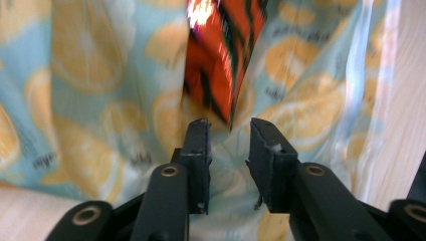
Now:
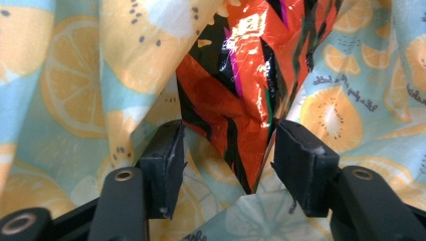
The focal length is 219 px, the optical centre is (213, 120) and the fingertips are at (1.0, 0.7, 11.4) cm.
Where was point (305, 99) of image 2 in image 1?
[267, 51]
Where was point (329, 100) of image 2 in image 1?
[288, 49]
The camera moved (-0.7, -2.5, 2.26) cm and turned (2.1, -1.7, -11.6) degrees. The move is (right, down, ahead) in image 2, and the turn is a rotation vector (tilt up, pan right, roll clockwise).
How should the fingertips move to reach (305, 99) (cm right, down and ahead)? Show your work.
In image 1: (267, 51)
Lens distortion: small
Corrected for the turn = (267, 51) rotated by (-2.1, 1.7, 11.6) degrees = (285, 72)
Disparity in y = 72 - 99 = -27 px
Pixels from centre = 72 - 120 = -48 px
Depth = (focal length * move down - pixels from centre * move ahead) / disparity = (219 * (-2.5) - (-48) * 2.26) / (-27) = (-547.5 - (-108.48)) / (-27) = -439.02 / (-27) = 16.3 cm
Right of the camera: about 7.0 cm
Down from the camera: about -1.6 cm
From the fingertips = (right, down, depth) - fingertips = (7.0, -1.6, 16.3) - (1.0, 0.7, 11.4) = (6.0, -2.3, 4.9) cm
Would the fingertips close on that exact spot? no
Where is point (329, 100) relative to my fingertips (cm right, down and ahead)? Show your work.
In image 1: (288, 49)
Lens distortion: small
Corrected for the turn = (288, 49) rotated by (-2.1, 1.7, 11.6) degrees = (307, 74)
Disparity in y = 74 - 100 = -26 px
Pixels from centre = 74 - 120 = -46 px
Depth = (focal length * move down - pixels from centre * move ahead) / disparity = (219 * (-2.5) - (-46) * 2.26) / (-26) = (-547.5 - (-103.96)) / (-26) = -443.54 / (-26) = 17.1 cm
Right of the camera = (x - centre x) * depth / focal length = (329 - 213) * 17.1 / 219 = 9.1 cm
Down from the camera = (y - centre y) * depth / focal length = (100 - 120) * 17.1 / 219 = -1.6 cm
From the fingertips = (right, down, depth) - fingertips = (9.1, -1.6, 17.1) - (1.0, 0.7, 11.4) = (8.1, -2.3, 5.7) cm
Would the fingertips close on that exact spot? no
